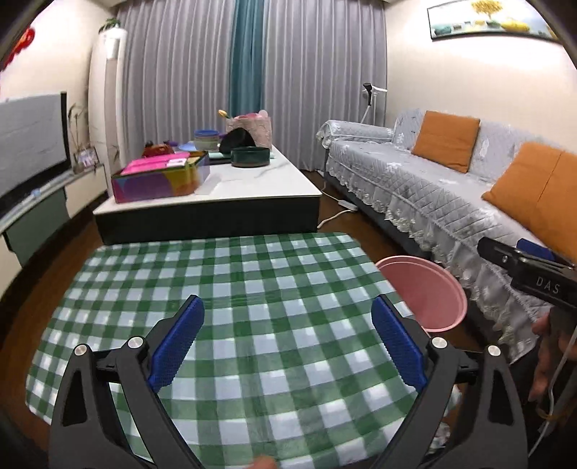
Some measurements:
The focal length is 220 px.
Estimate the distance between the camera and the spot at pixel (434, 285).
Looks like 48.8cm.

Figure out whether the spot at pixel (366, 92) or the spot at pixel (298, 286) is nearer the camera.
It's the spot at pixel (298, 286).

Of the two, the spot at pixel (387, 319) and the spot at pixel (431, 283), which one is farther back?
I'd go with the spot at pixel (431, 283).

